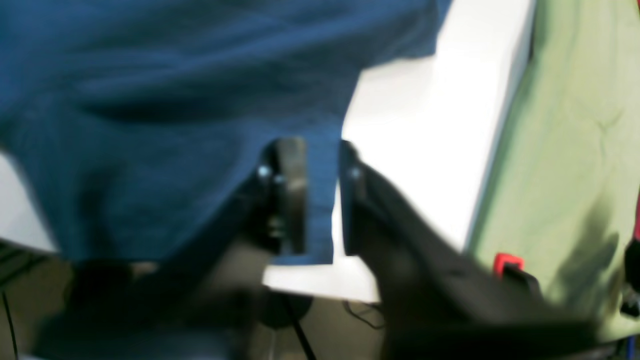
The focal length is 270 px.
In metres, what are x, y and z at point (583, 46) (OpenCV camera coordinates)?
(0.254, -0.129, 0.260)

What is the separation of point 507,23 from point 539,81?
57mm

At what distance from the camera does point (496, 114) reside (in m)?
0.228

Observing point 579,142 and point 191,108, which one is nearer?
point 191,108

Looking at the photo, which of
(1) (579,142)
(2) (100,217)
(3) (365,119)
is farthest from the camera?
(1) (579,142)

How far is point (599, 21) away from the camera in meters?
0.267

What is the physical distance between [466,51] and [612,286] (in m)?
0.314

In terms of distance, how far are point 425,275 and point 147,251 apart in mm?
136

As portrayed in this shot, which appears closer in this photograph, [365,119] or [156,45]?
[156,45]

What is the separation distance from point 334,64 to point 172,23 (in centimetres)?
8.9

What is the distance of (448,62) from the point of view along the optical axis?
0.688 feet

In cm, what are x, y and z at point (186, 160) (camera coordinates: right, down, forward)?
(-6.9, -1.0, 14.0)

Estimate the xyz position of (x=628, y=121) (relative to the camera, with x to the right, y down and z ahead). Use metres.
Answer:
(0.339, -0.065, 0.295)

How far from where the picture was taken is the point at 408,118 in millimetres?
199

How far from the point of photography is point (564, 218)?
0.863ft

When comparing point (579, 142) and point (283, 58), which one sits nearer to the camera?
point (283, 58)

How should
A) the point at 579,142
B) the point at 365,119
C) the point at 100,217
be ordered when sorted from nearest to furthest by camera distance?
the point at 100,217 → the point at 365,119 → the point at 579,142

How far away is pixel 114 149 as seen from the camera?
13.0 centimetres

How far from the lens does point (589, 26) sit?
0.858 feet

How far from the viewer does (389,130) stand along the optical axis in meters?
0.194

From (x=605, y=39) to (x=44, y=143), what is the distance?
45.8 centimetres

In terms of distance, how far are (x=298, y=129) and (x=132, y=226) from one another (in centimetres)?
9.9

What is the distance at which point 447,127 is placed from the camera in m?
0.212
